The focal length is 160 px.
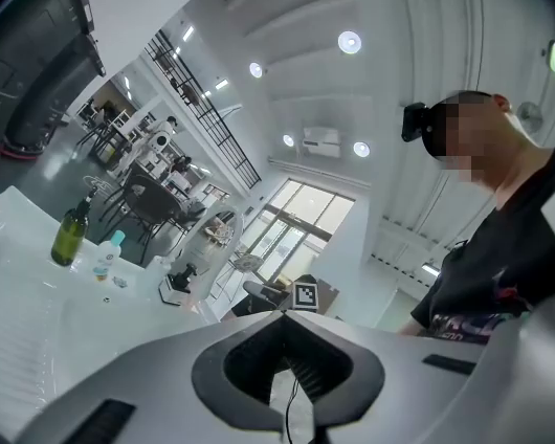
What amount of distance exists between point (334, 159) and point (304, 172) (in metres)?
1.25

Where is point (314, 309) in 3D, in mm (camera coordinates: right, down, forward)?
(90, 212, 346)

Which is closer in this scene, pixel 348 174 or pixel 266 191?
pixel 348 174

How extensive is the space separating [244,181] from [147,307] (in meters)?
6.31

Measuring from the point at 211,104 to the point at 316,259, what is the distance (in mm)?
6006

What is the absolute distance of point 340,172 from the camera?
16.289ft

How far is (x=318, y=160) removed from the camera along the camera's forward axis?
543.6 centimetres

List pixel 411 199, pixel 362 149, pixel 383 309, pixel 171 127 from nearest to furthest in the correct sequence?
pixel 411 199 → pixel 171 127 → pixel 383 309 → pixel 362 149

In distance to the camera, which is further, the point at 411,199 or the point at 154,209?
the point at 411,199

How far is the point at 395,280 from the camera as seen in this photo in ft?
10.40

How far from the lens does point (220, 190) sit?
642.4cm

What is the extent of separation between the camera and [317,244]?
4601 mm

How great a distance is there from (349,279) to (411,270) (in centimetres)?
149.4

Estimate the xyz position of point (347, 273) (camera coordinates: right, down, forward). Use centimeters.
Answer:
(177.7, 131.5, 371.1)

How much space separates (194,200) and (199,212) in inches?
7.16

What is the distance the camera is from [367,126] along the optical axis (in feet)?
10.84

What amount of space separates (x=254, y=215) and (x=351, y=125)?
4.16m

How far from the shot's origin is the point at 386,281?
10.646ft

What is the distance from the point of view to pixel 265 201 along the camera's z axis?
232.38 inches

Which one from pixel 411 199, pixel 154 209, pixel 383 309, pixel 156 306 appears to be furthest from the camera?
pixel 383 309

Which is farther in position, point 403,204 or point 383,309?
point 383,309

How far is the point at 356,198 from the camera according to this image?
476.2 centimetres

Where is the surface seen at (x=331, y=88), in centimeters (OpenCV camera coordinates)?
(130.7, -332.8, 317.6)
